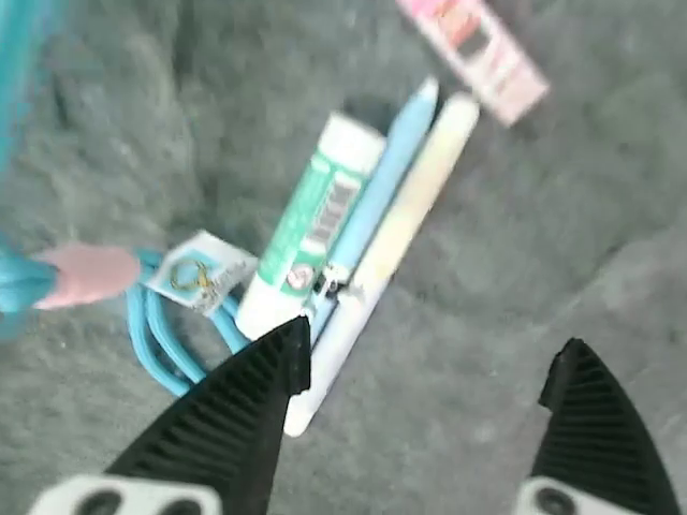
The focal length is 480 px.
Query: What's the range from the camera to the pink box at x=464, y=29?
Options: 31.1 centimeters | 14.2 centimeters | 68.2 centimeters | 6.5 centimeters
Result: 14.2 centimeters
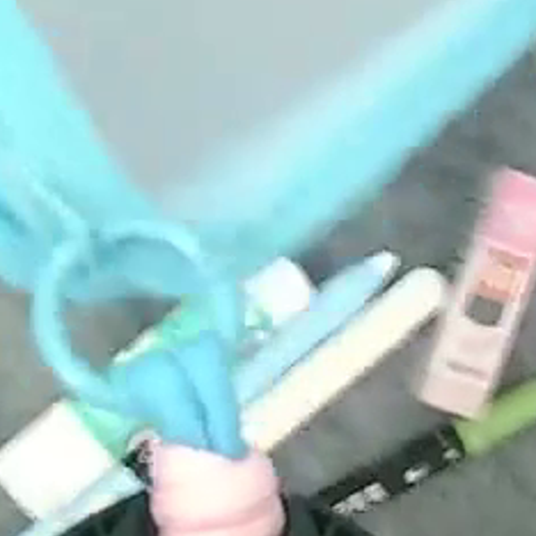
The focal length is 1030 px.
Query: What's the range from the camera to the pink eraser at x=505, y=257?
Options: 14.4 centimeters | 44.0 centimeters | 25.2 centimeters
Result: 25.2 centimeters
